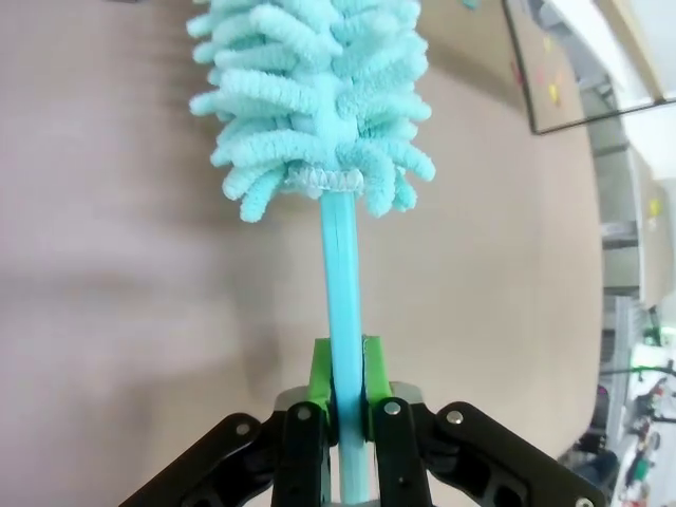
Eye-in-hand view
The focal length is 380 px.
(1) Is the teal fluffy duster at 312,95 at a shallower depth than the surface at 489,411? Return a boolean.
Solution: True
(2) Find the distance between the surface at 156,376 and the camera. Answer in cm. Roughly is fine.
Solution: Roughly 16 centimetres from the viewpoint.
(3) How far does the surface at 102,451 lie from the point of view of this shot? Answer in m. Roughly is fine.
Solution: Maybe 0.14 metres.
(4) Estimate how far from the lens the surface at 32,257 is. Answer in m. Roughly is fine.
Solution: It's roughly 0.12 metres from the lens.
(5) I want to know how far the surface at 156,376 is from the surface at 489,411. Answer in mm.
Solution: About 261 millimetres apart.
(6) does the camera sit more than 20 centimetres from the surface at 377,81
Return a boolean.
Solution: False
